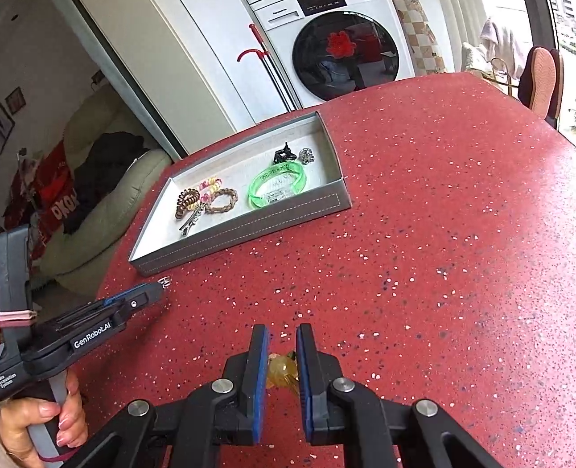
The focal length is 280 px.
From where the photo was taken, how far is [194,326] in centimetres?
24.8

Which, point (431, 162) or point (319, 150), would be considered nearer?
point (431, 162)

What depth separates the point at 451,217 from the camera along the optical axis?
21.4 centimetres

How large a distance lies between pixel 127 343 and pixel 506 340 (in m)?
0.374

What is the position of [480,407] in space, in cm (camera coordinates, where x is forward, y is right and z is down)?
(11.0, 11.9, 10.0)

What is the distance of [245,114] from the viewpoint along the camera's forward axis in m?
1.313

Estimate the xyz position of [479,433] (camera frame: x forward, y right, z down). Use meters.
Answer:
(0.098, 0.116, 0.112)

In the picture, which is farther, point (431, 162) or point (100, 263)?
point (100, 263)

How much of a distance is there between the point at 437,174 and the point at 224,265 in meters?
0.249

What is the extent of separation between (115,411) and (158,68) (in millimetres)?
1131

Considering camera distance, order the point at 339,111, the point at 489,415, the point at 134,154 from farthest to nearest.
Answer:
1. the point at 134,154
2. the point at 339,111
3. the point at 489,415

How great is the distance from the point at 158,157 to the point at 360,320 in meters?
1.221

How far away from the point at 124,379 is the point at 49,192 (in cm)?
206.6

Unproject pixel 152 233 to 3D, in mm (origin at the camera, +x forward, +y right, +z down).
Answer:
(383, -206, -5)

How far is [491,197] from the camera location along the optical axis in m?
0.208

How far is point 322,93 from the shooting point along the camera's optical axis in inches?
47.34

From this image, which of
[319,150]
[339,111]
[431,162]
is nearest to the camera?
[431,162]

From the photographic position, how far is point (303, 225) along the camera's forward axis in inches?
11.12

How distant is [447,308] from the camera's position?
0.541ft

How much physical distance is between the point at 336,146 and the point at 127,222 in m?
0.955

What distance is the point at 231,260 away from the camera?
0.291 metres

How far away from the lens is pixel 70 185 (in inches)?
62.64

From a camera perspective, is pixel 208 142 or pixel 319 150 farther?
pixel 208 142
